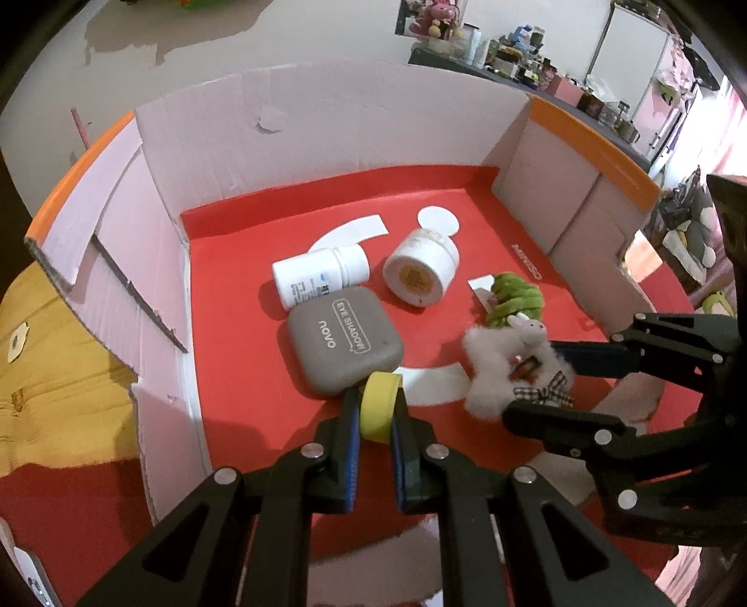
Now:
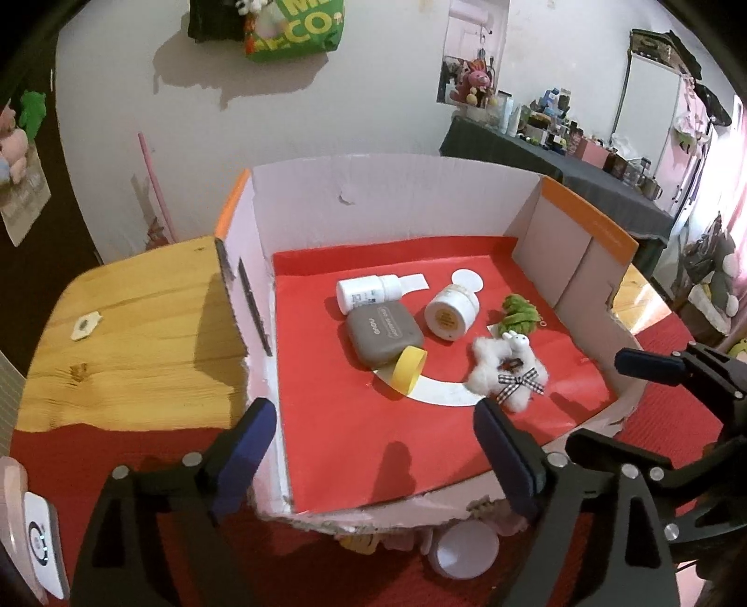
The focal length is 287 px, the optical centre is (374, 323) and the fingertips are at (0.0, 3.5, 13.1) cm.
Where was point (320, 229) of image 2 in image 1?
[238, 170]
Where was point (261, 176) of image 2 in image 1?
[150, 116]
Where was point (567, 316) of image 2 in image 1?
[565, 266]
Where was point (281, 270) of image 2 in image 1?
[193, 231]
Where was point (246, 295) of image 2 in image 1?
[126, 289]
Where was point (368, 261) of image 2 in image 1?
[307, 204]
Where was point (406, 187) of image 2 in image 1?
[350, 105]
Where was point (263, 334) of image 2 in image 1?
[166, 330]
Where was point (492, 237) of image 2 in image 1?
[467, 167]
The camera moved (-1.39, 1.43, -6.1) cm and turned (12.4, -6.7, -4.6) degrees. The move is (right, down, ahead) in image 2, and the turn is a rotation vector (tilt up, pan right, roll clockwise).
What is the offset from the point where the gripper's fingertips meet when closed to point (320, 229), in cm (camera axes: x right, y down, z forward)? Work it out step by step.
In image 1: (238, 170)
Lens distortion: too large to triangulate
Depth by eye ≈ 23.1 cm
Right of the camera ≈ -4.6 cm
Down from the camera ≈ -8.0 cm
Offset = (right, down, depth) - fingertips = (-4.6, -8.0, 23.1) - (0.0, 3.5, 13.1) = (-4.6, -11.5, 10.0) cm
If I closed now, would that point be between the fingertips? no
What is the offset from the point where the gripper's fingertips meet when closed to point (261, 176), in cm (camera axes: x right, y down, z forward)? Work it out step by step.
In image 1: (150, 116)
Lens distortion: too large to triangulate
Depth by eye ≈ 18.1 cm
Right of the camera ≈ -8.4 cm
Down from the camera ≈ -10.9 cm
Offset = (right, down, depth) - fingertips = (-8.4, -10.9, 18.1) - (0.0, 3.5, 13.1) = (-8.4, -14.4, 5.0) cm
If I closed now, would that point be between the fingertips? no
